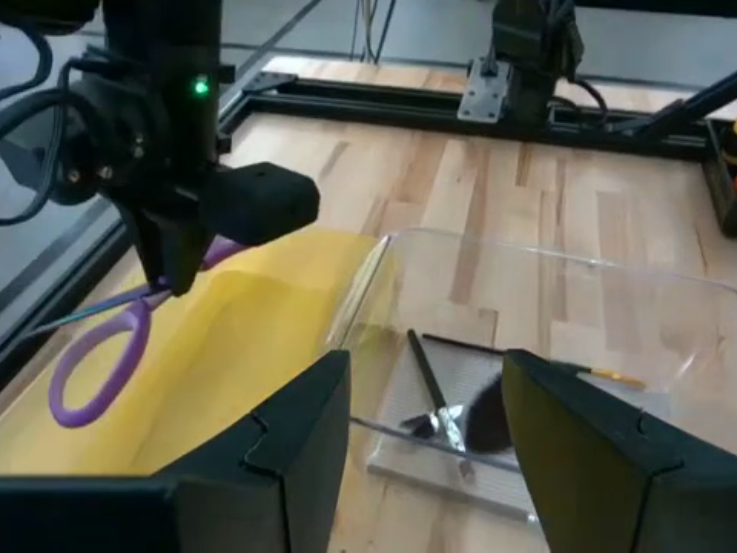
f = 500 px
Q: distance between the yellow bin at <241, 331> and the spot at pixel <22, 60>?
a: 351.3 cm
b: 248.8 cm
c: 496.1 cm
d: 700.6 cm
a
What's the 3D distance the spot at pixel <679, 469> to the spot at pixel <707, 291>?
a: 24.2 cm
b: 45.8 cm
b
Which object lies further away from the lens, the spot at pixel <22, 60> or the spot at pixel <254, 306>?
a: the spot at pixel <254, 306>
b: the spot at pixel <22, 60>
b
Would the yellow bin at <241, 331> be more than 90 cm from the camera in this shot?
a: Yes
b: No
b
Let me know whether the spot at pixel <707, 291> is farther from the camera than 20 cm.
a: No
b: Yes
b
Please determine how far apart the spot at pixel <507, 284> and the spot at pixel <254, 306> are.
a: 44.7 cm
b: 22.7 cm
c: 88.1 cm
b
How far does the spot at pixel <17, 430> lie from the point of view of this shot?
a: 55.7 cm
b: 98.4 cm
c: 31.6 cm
c
